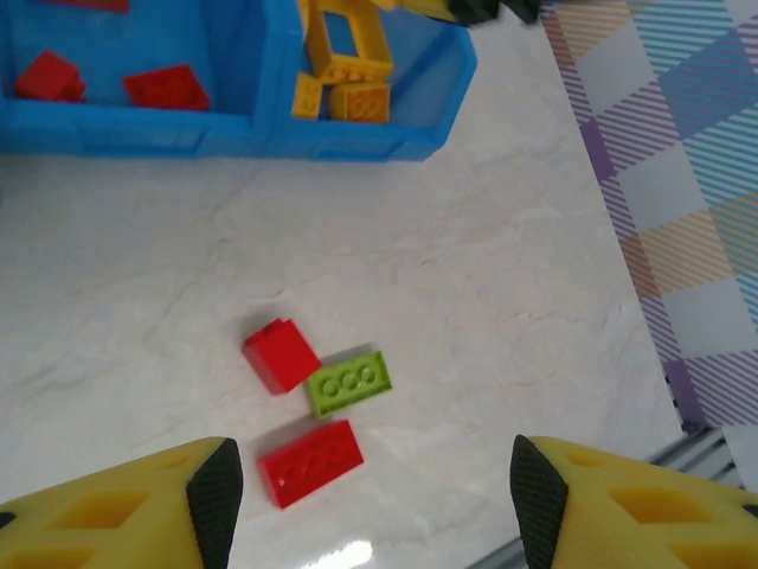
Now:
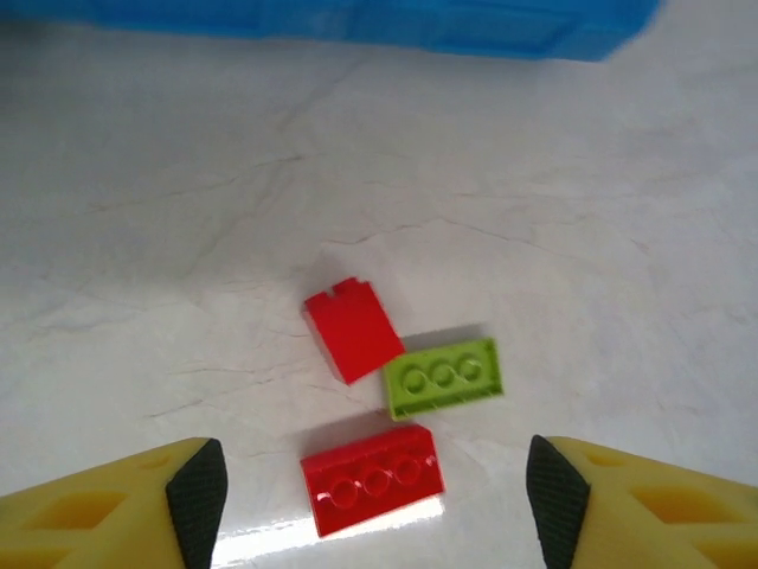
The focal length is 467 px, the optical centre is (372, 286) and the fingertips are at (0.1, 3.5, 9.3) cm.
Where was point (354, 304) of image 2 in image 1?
[281, 337]
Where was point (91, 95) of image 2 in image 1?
[65, 207]
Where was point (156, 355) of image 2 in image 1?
[134, 397]
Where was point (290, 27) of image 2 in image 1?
[218, 150]
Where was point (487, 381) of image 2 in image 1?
[380, 381]
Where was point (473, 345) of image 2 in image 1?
[366, 357]
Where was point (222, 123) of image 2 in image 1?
[165, 221]
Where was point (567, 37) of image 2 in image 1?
[399, 148]
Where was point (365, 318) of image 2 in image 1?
[291, 345]
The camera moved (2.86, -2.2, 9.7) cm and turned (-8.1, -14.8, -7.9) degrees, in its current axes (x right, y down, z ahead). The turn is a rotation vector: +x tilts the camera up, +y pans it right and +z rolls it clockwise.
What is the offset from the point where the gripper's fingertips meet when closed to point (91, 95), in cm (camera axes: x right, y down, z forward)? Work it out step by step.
In image 1: (65, 207)
Lens distortion: small
Without the rotation = (65, 207) rotated by (8.1, 14.8, 7.9) degrees = (224, 120)
Parallax in x = 224 − 91 = 133 px
Pixels from centre = 224 − 372 = -148 px
Depth = (focal length × move right − pixels from centre × move ahead) / parallax = (467 × 2.86 − (-148) × 9.7) / 133 = (1335.62 − (-1435.6)) / 133 = 2771.22 / 133 = 20.8 cm
Right of the camera ≈ -12.6 cm
Down from the camera ≈ -8.7 cm
Offset = (right, down, depth) − fingertips = (-12.6, -8.7, 20.8) − (0.1, 3.5, 9.3) = (-12.7, -12.2, 11.5) cm
Would the fingertips close on that exact spot? no
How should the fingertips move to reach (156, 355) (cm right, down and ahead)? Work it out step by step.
In image 1: (134, 397)
Lens distortion: small
Without the rotation = (134, 397) rotated by (8.1, 14.8, 7.9) degrees = (267, 300)
Parallax in x = 267 − 156 = 111 px
Pixels from centre = 267 − 372 = -105 px
Depth = (focal length × move right − pixels from centre × move ahead) / parallax = (467 × 2.86 − (-105) × 9.7) / 111 = (1335.62 − (-1018.5)) / 111 = 2354.12 / 111 = 21.2 cm
Right of the camera = (x − centre x) × depth / focal length = (156 − 372) × 21.2 / 467 = -9.8 cm
Down from the camera = (y − centre y) × depth / focal length = (355 − 286) × 21.2 / 467 = 3.1 cm
Offset = (right, down, depth) − fingertips = (-9.8, 3.1, 21.2) − (0.1, 3.5, 9.3) = (-9.9, -0.4, 11.9) cm
Would the fingertips close on that exact spot? no
